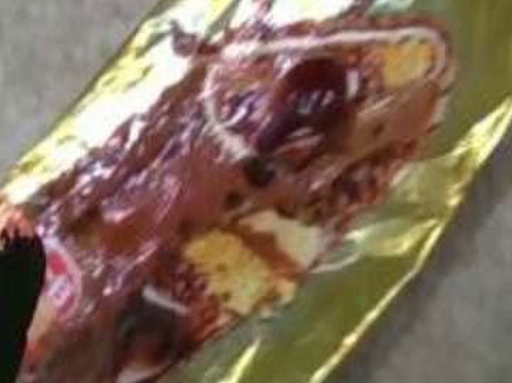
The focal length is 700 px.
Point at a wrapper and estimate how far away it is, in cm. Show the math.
Position in the image: (275, 149)
Opposite edges: (105, 70), (390, 299)
Span in pixels = √((390 − 105)² + (299 − 70)²) = 366 px
Real span ≈ 6.4 cm
Depth = focal length × real span / span in pixels = 700 × 6.4 / 366 = 12.2 cm
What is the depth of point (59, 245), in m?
0.126
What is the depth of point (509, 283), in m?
0.122
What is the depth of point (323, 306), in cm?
11.4
